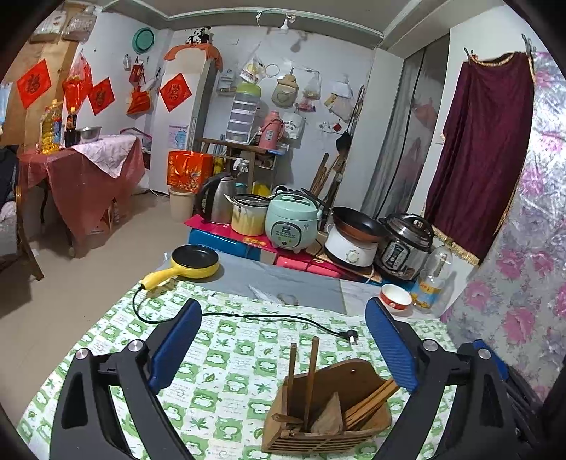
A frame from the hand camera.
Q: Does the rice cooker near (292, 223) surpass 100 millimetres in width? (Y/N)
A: Y
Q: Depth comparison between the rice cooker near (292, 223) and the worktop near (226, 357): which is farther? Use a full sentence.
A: Of the rice cooker near (292, 223) and the worktop near (226, 357), the one with the larger depth is the rice cooker.
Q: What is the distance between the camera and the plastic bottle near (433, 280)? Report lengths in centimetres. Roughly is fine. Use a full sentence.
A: From where the picture was taken, the plastic bottle near (433, 280) is about 64 centimetres away.
